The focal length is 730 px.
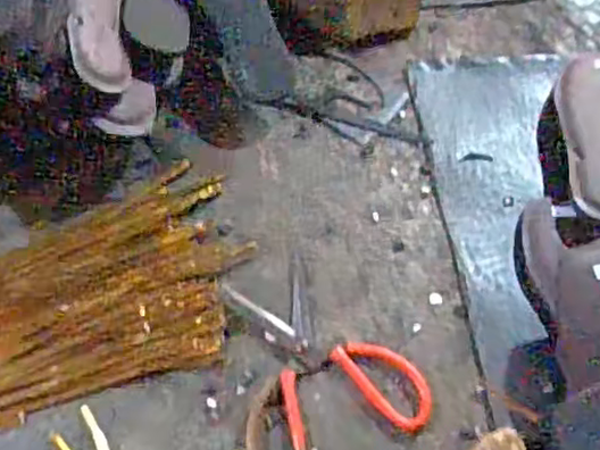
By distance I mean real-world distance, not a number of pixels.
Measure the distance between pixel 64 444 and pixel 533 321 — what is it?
0.42 meters

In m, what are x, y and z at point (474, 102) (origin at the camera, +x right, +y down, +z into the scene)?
(0.196, -0.138, 0.823)

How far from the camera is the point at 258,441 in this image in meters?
0.60

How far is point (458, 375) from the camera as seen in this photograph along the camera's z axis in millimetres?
645

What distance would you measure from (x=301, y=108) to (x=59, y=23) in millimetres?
266

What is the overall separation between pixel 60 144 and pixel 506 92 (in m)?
0.49

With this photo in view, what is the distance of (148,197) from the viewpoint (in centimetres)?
70.6

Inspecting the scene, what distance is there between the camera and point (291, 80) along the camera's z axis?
32.05 inches

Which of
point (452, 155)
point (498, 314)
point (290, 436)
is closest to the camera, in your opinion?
point (290, 436)

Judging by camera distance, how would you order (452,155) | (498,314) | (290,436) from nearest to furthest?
(290,436), (498,314), (452,155)

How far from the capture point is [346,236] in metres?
0.71

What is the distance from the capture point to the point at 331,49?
33.37 inches

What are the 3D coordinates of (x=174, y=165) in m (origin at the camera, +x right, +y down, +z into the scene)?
(-0.125, -0.059, 0.724)

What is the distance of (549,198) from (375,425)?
293 millimetres

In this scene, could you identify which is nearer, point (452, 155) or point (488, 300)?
point (488, 300)

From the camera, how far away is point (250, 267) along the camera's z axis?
2.246 ft

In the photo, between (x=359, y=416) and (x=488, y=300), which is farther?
(x=488, y=300)

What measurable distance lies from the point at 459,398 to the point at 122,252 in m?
0.33

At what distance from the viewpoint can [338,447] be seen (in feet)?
1.98

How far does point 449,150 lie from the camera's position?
30.91 inches

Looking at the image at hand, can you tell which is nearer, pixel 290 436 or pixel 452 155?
pixel 290 436

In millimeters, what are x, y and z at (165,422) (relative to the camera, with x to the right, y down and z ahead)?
(-112, 163, 611)

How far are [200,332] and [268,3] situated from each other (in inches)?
16.14
